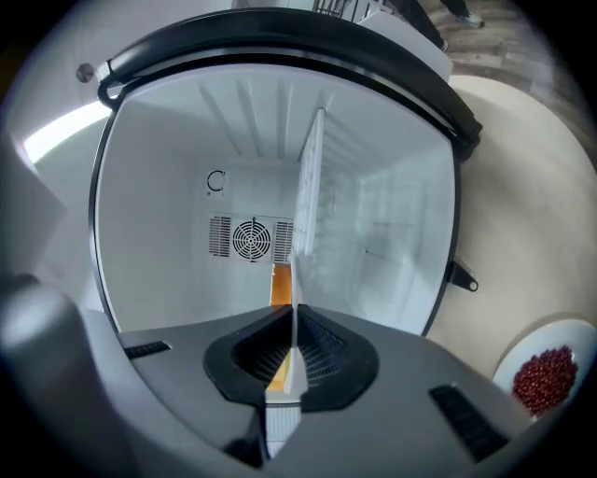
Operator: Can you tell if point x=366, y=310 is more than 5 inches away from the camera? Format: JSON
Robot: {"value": true}
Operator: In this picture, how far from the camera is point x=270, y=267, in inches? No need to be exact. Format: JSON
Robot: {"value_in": 12}
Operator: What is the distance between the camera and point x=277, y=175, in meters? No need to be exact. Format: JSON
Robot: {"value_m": 0.28}
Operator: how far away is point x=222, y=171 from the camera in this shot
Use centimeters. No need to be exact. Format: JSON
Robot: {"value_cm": 27}
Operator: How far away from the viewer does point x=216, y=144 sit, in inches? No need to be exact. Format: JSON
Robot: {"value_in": 8}
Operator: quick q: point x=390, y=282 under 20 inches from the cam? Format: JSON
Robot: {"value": true}
